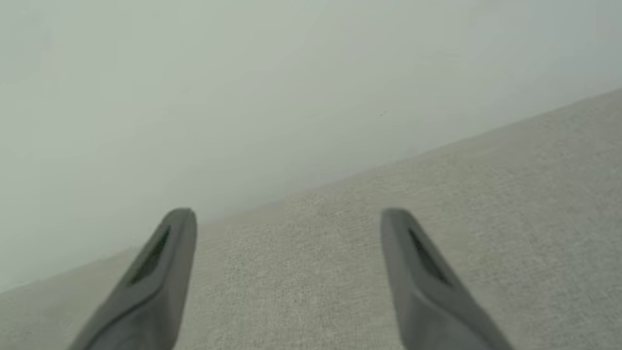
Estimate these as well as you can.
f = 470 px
depth at the spot at pixel (580, 28) (cm) = 58
the spot at pixel (461, 119) observed depth (cm) = 64
distance camera to the spot at pixel (375, 71) (cm) = 62
estimated depth of the spot at pixel (96, 293) (cm) = 46
the spot at pixel (138, 194) depth value (cm) = 73
